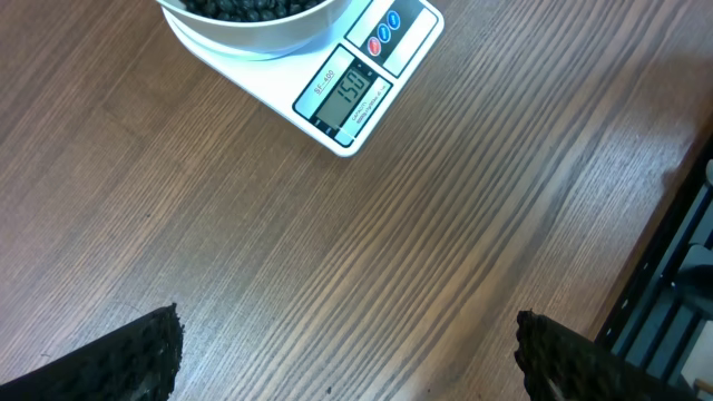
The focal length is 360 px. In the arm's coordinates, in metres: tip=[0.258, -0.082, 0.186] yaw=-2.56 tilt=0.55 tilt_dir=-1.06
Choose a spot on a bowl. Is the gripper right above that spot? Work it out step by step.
Bowl: at (279, 35)
Where the gripper would land: (345, 266)
Gap right in the image ~ -0.042 m
Gap up in the image ~ 0.142 m
Image right, in the arm's axes = (cos(yaw), sin(yaw)) = (cos(-2.56), sin(-2.56)) = (-0.836, -0.549)
Image up, in the arm's axes = (-sin(yaw), cos(yaw)) = (0.549, -0.836)
Move = gap right * image right + gap up * image up = -0.042 * (-0.836, -0.549) + 0.142 * (0.549, -0.836) = (0.113, -0.096) m
New position = tip + move = (0.258, -0.082) + (0.113, -0.096) = (0.371, -0.178) m
Distance to move = sqrt(0.113**2 + (-0.096)**2) = 0.148 m
Lined up (within 0.02 m)? 0.148 >= 0.02, so no
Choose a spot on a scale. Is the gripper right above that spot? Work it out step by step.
Scale: at (330, 85)
Where the gripper would land: (345, 266)
Gap right in the image ~ -0.015 m
Gap up in the image ~ 0.144 m
Image right, in the arm's axes = (cos(yaw), sin(yaw)) = (cos(-2.56), sin(-2.56)) = (-0.836, -0.549)
Image up, in the arm's axes = (-sin(yaw), cos(yaw)) = (0.549, -0.836)
Move = gap right * image right + gap up * image up = -0.015 * (-0.836, -0.549) + 0.144 * (0.549, -0.836) = (0.092, -0.112) m
New position = tip + move = (0.258, -0.082) + (0.092, -0.112) = (0.350, -0.194) m
Distance to move = sqrt(0.092**2 + (-0.112)**2) = 0.145 m
Lined up (within 0.02 m)? 0.145 >= 0.02, so no
